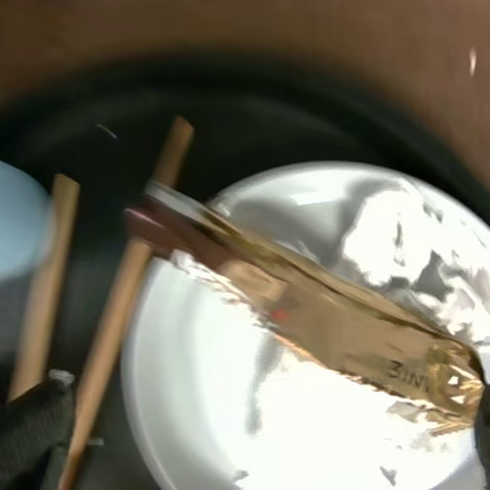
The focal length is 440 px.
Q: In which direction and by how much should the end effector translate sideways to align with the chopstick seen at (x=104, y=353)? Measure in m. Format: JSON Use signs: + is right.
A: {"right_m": -0.086}
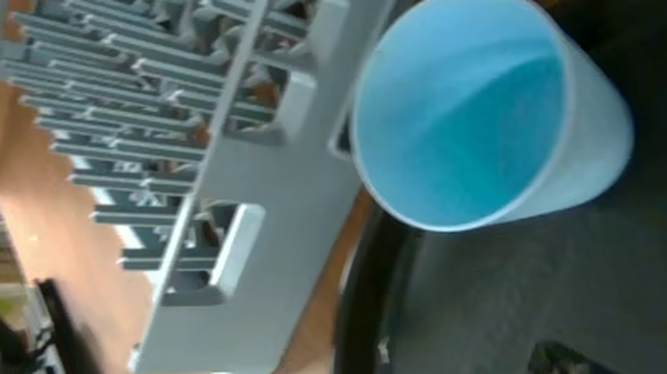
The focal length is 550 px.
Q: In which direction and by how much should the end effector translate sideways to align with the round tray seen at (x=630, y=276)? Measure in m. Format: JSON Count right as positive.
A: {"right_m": 0.137}
